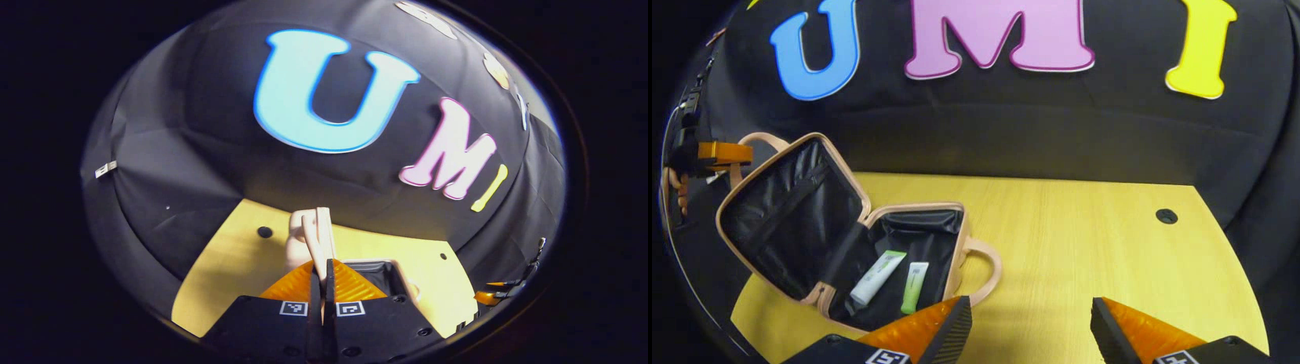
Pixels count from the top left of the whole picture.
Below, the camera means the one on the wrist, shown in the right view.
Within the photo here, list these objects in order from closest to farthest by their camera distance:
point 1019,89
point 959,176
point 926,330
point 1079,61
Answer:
point 926,330
point 1079,61
point 1019,89
point 959,176

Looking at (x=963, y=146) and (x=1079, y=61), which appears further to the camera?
(x=963, y=146)

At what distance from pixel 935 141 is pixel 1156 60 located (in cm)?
52.1

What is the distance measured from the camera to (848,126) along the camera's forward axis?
1.957ft

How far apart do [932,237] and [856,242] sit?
16.2 centimetres

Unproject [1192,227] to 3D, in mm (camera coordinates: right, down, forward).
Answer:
(470, 111, 395)

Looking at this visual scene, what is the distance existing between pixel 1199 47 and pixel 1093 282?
56.6 centimetres

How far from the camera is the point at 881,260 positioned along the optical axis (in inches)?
17.81

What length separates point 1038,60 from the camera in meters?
0.398

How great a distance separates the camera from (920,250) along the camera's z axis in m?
0.477

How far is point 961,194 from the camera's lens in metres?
0.642

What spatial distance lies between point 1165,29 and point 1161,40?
30mm

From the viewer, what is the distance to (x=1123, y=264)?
1.223 ft

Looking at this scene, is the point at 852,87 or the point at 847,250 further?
the point at 852,87

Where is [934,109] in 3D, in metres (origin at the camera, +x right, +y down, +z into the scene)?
(-0.094, -0.178, 0.521)

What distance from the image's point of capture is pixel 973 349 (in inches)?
11.47

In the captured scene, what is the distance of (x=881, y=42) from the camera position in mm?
420
